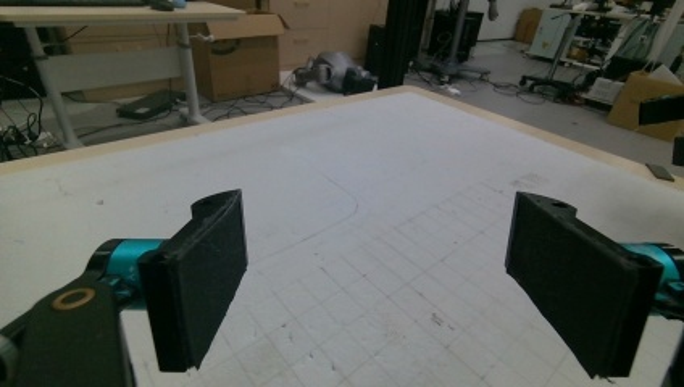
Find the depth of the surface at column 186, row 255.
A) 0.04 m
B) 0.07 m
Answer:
B)
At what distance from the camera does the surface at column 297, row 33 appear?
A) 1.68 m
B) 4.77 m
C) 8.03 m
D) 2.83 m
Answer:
D)
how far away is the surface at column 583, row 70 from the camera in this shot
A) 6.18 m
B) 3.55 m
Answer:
B)
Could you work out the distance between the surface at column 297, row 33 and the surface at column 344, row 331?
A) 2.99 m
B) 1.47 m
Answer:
A)
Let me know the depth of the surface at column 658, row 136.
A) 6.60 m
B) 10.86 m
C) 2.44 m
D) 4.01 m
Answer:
C)
